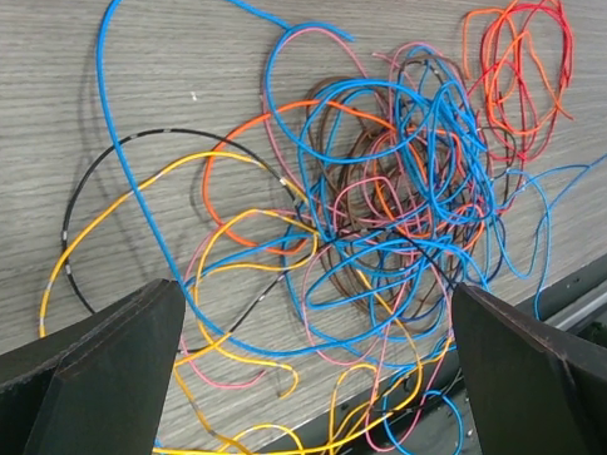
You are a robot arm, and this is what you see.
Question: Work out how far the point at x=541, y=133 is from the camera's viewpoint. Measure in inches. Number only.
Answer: 15.7

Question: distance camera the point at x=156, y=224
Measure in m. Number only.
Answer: 0.209

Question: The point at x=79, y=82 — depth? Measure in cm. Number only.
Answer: 18.8

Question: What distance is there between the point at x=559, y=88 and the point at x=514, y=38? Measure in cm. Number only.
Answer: 8.2

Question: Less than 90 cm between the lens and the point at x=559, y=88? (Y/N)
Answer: Y.

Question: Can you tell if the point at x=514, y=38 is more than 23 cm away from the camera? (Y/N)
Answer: Y.

